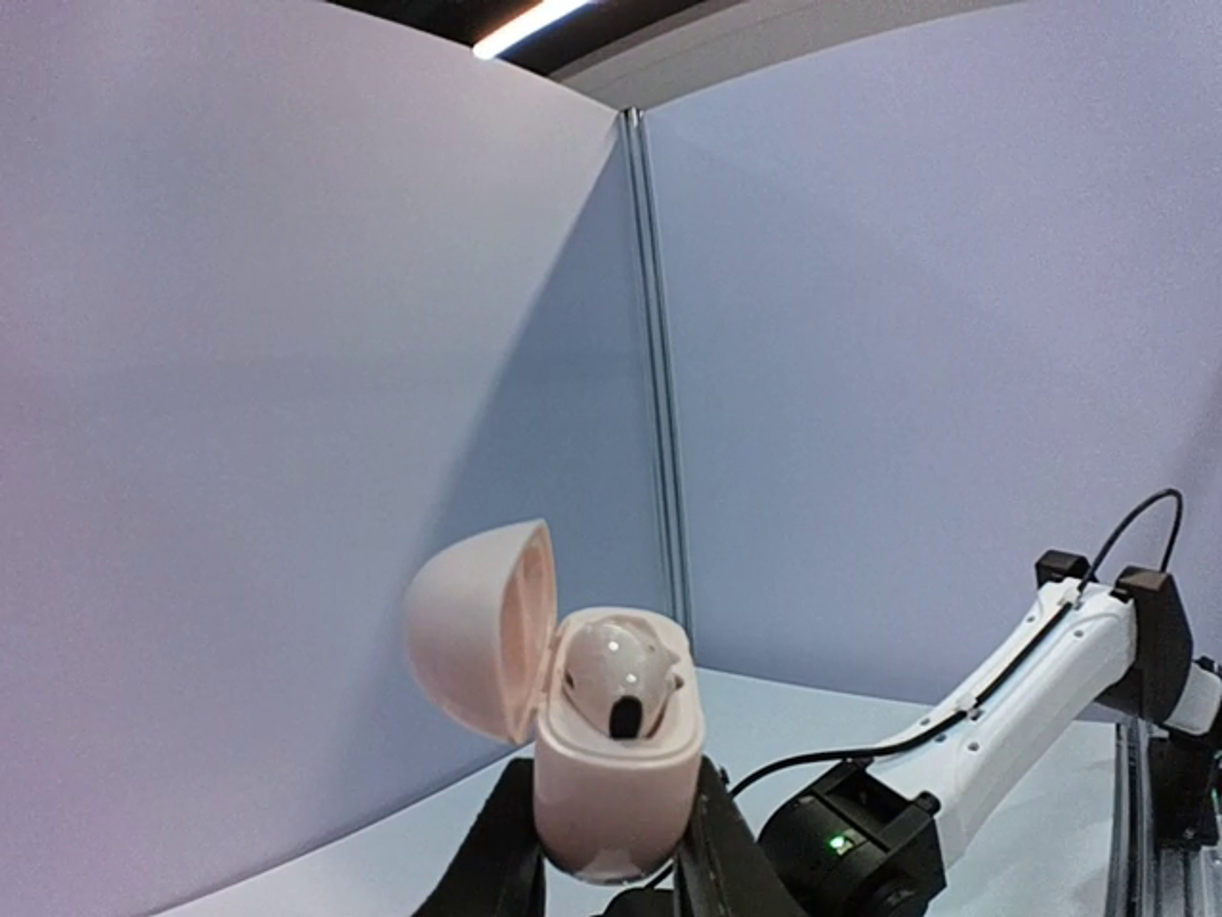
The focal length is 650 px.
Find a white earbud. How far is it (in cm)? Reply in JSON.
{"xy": [621, 679], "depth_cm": 6.9}
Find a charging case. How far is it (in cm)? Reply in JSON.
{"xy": [485, 635], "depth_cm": 7.4}
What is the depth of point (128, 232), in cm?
45.6
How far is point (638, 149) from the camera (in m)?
1.022
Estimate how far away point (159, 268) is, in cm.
48.3
